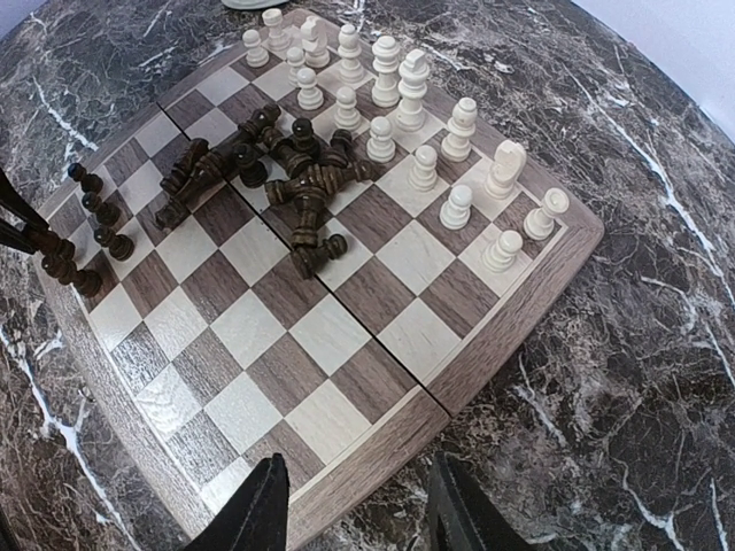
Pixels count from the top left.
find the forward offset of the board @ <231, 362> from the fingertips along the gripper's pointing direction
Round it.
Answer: 9 cm.
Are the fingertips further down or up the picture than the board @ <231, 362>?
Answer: Down.
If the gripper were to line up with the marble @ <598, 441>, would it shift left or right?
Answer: Right.
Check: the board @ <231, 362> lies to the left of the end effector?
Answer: Yes.
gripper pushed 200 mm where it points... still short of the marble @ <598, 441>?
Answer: No.
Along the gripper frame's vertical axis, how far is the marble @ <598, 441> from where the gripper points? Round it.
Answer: Down 8 cm.
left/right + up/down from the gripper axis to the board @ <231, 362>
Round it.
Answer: Left 6 cm, down 3 cm.
